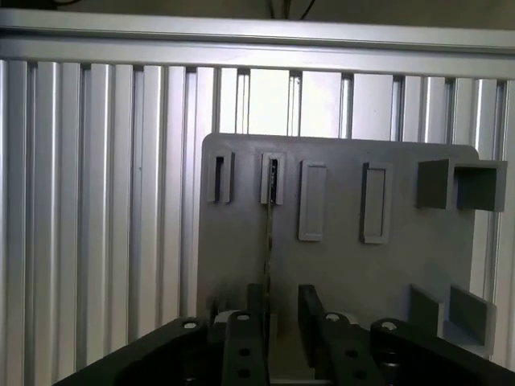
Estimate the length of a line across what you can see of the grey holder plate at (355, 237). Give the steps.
Real size: about 20.7 cm
Edges: (198, 240), (471, 252)
Size in the image = sqrt((471 - 198)^2 + (252 - 240)^2) = 273 px
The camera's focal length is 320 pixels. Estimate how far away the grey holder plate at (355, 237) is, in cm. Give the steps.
Distance from the camera = focal length * real size / size in the image = 320 * 20.7 / 273 = 24.3 cm
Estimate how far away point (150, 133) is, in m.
0.241
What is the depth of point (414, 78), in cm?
24.1
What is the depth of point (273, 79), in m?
0.240
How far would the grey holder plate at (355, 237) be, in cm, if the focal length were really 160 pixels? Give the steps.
Distance from the camera = focal length * real size / size in the image = 160 * 20.7 / 273 = 12.1 cm
